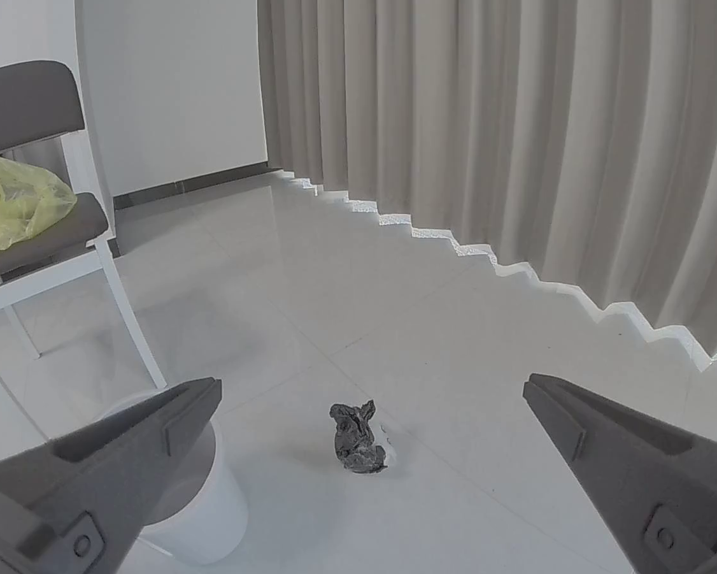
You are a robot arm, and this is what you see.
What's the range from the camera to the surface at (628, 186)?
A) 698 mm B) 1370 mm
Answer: A)
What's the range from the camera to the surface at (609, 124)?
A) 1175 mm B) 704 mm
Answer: B)
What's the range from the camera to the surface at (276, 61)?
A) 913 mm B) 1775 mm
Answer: B)
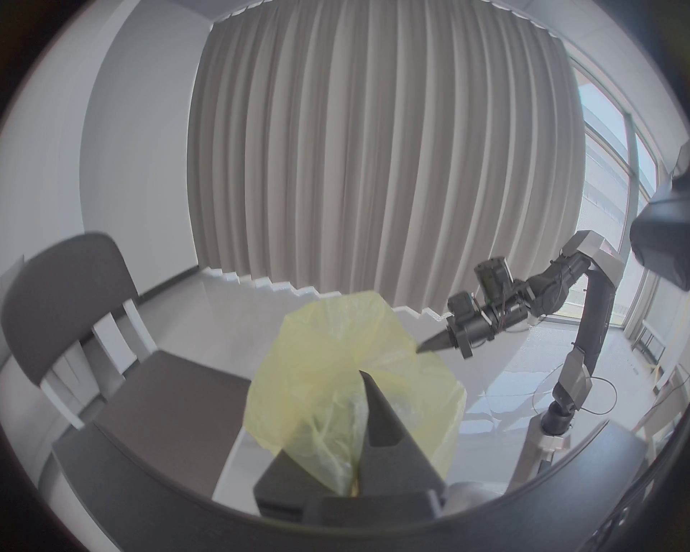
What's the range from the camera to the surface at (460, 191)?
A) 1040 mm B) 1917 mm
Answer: A)
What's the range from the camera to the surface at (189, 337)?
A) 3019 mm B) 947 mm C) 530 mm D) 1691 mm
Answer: B)
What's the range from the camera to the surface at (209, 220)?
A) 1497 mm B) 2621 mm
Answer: A)
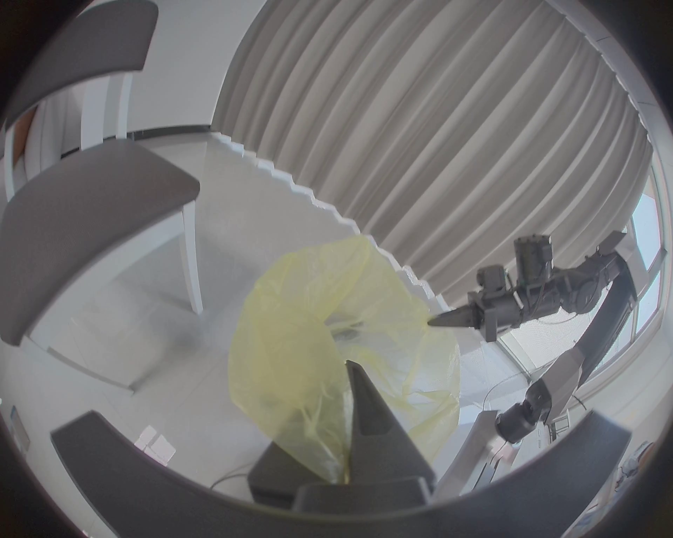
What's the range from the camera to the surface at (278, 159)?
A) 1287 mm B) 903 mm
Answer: A)
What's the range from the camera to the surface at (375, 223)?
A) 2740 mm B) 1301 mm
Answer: B)
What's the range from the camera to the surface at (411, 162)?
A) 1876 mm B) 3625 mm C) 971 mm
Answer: C)
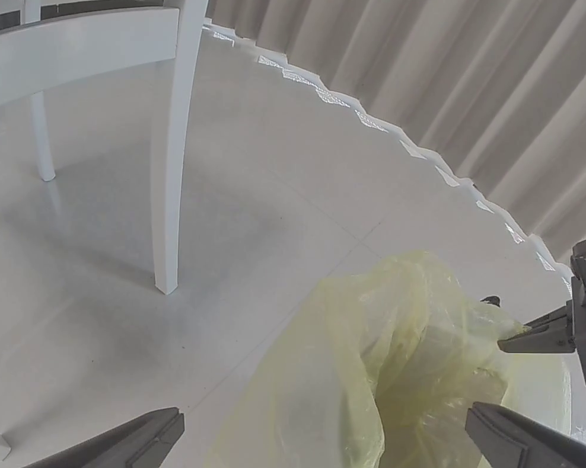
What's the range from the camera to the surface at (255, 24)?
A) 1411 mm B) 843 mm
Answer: A)
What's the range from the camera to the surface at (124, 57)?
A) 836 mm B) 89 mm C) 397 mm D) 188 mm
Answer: D)
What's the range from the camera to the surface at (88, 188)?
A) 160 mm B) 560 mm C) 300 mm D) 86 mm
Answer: B)
